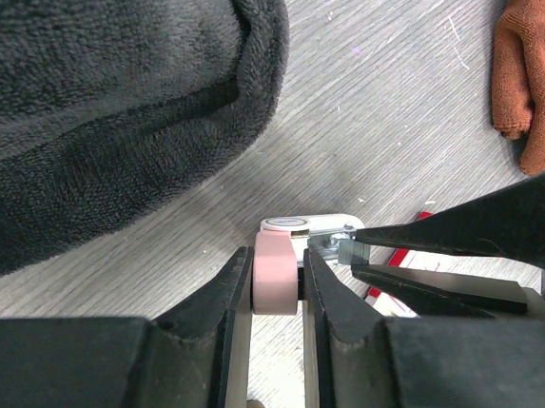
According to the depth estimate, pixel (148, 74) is 9 centimetres from the camera.
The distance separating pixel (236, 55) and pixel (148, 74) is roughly 3 centimetres.
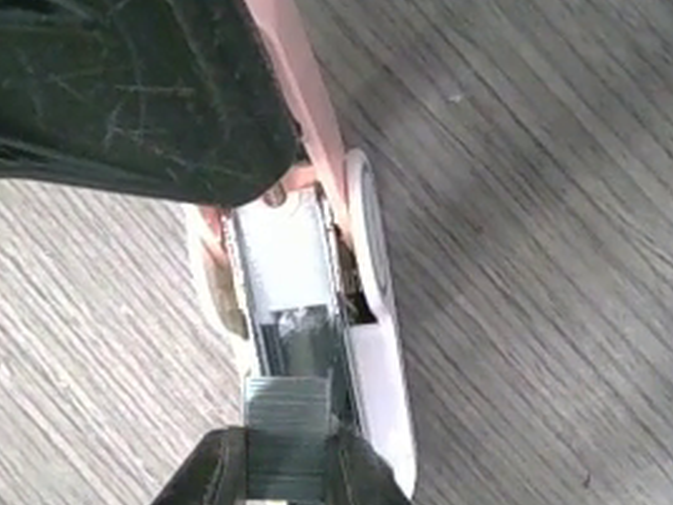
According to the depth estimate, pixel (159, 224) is 17 centimetres from the camera.
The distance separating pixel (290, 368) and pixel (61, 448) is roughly 6 centimetres.
